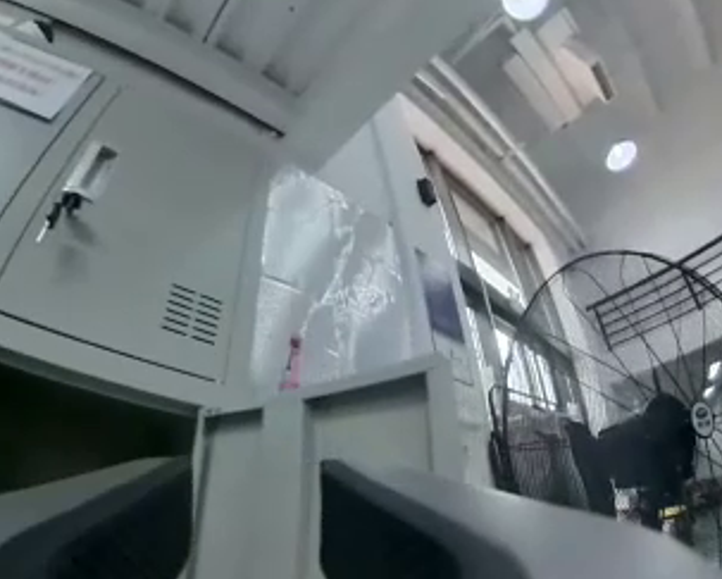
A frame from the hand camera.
distance camera the point at <377, 32>
Use cm.
139 centimetres
At what distance from the camera does the point at <503, 449> appear in cm?
181 centimetres
What's the depth to the point at <327, 101> in cm?
149 centimetres
Estimate the distance between the camera and the point at <551, 175>. Use cm.
479 centimetres
Could you work out the distance between the point at <377, 32> and the point at <551, 175> in cm?
424 centimetres
Looking at this photo, is the point at <420, 36> or the point at <508, 39> farther from where the picture was taken?
the point at <508, 39>
Distance between the point at <327, 101> and the point at <456, 289> please
Use cm.
123 centimetres
Can you measure the point at <503, 449> to the point at <420, 36> in cm?
194 centimetres
